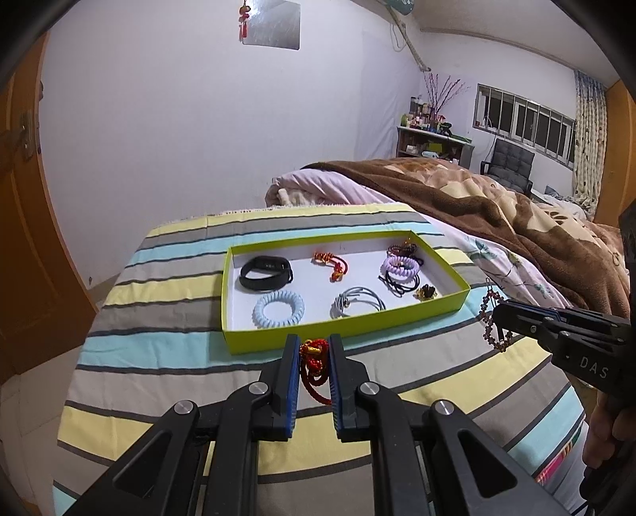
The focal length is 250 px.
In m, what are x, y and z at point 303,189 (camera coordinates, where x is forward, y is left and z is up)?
(0.729, 0.036, 0.276)

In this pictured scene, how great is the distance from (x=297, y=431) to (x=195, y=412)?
0.419 ft

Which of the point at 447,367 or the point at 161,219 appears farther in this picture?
the point at 161,219

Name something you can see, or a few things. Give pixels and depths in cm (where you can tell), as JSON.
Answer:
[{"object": "striped bed", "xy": [159, 341], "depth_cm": 21.7}, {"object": "red cord bracelet", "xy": [314, 363]}]

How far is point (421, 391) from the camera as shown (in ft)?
0.621

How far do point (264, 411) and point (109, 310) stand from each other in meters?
0.310

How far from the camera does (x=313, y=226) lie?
16.99 inches

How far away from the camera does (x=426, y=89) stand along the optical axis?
1878mm

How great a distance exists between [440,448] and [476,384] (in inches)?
7.64

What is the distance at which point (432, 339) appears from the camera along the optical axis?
238 millimetres

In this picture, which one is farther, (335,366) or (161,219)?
(161,219)

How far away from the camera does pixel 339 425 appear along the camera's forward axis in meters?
0.068

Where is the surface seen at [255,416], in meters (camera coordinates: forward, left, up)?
(0.069, 0.019, -0.045)

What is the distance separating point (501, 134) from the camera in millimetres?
1611

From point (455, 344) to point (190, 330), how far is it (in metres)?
0.289

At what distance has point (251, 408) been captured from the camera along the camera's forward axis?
69mm

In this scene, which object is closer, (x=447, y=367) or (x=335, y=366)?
(x=335, y=366)

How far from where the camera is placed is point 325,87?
1311 millimetres
